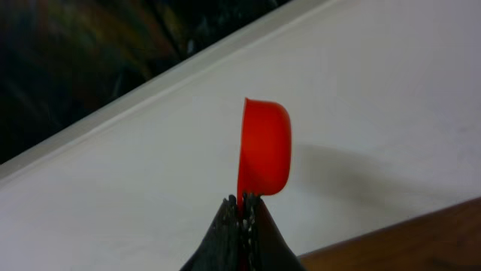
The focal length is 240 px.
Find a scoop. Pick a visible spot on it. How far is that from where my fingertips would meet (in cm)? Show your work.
Where the fingertips would meet: pixel (237, 223), depth ≈ 9.5 cm
Scoop: pixel (264, 164), depth ≈ 10.4 cm
Ahead = object depth - fingertip depth = 10.4 - 9.5 = 0.9 cm
Right of the fingertips ≈ 1.2 cm
Down from the fingertips ≈ -2.2 cm
Straight-line distance = √(ahead² + right² + down²) = √(0.9² + 1.2² + (-2.2)²) = 2.7 cm
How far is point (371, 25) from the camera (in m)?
0.286
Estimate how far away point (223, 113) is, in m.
0.335
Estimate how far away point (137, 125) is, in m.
0.348
